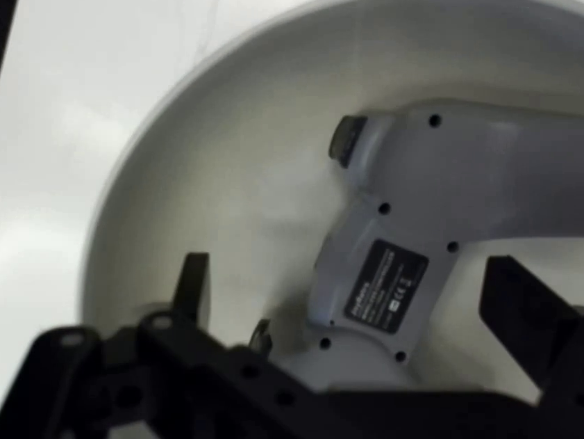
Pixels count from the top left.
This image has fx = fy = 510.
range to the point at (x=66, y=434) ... 81 millimetres
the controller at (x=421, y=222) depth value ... 171 millimetres
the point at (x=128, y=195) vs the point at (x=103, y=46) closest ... The point at (x=128, y=195)
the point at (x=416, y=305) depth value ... 179 millimetres
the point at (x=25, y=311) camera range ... 220 millimetres
